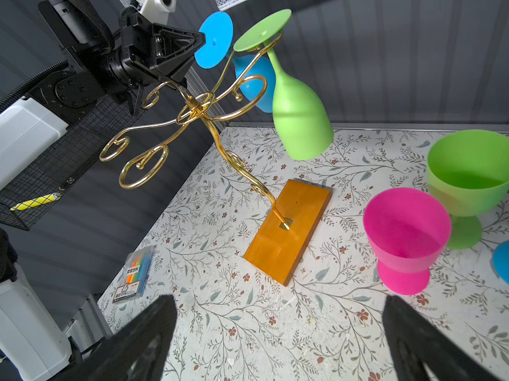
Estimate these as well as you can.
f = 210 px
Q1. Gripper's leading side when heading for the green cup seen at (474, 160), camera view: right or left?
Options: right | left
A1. right

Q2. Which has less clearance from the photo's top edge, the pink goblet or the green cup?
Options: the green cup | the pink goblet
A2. the green cup

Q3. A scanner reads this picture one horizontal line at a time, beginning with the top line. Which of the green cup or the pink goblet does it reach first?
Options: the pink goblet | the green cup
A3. the green cup

